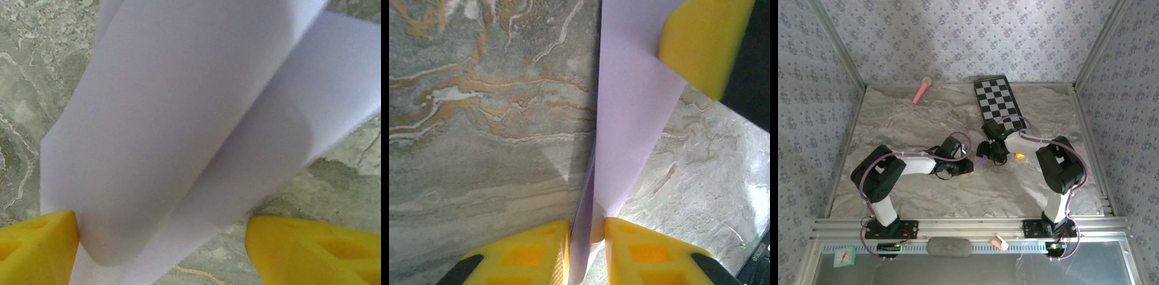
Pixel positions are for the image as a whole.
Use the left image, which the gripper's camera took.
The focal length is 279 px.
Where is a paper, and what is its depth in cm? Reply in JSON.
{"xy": [202, 89], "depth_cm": 7.7}
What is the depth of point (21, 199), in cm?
11.7
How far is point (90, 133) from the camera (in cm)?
9.1
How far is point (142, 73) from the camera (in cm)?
8.0
